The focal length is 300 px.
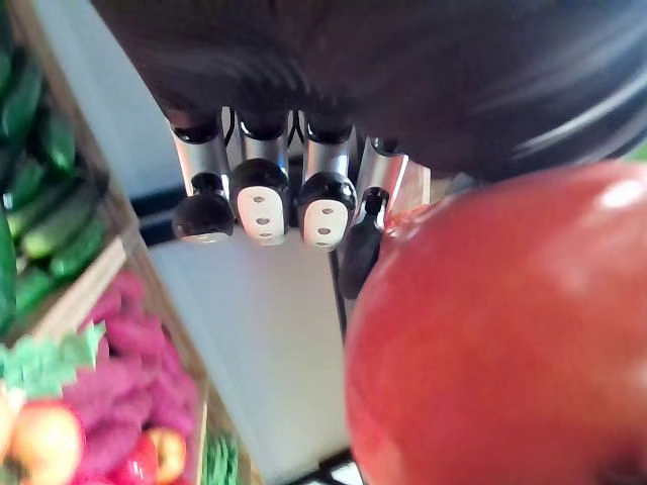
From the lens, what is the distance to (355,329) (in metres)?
0.097

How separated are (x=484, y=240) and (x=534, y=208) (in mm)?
13

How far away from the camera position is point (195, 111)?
3.52 inches

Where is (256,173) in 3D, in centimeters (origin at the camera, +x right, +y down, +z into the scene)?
(-2.8, -2.9, 11.3)

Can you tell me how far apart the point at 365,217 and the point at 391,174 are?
0.019 m

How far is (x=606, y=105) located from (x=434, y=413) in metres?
0.082

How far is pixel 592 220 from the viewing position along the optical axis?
66 mm

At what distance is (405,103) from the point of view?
2.62 inches

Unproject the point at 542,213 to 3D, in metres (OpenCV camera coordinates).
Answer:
(0.049, -0.009, 0.072)

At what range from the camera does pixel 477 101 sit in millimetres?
65

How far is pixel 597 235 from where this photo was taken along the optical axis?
6.5cm

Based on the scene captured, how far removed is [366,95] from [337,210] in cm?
5.4

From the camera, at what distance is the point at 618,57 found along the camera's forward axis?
0.058m

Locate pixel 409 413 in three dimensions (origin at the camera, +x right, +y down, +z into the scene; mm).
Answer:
(20, 41, 78)

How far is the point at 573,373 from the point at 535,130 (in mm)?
53

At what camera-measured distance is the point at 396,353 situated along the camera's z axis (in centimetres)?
8.3

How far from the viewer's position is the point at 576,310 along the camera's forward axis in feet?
0.207

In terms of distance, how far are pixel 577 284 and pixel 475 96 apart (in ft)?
0.146
